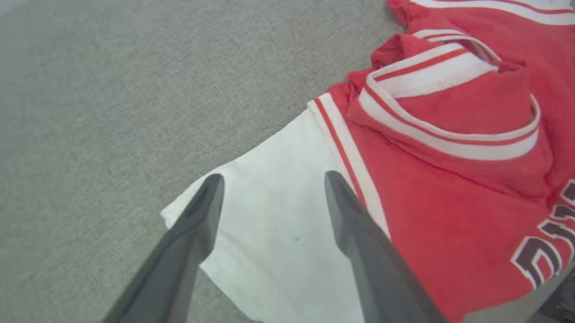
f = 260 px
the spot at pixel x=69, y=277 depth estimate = 6.1 inches
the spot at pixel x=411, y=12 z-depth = 7.7 inches
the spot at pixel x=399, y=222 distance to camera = 6.2 inches
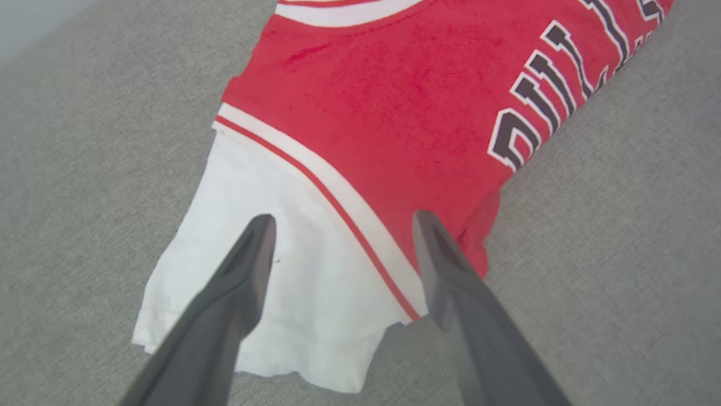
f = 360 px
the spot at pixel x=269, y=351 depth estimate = 6.8 inches
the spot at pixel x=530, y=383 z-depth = 2.3 inches
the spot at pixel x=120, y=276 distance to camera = 7.7 inches
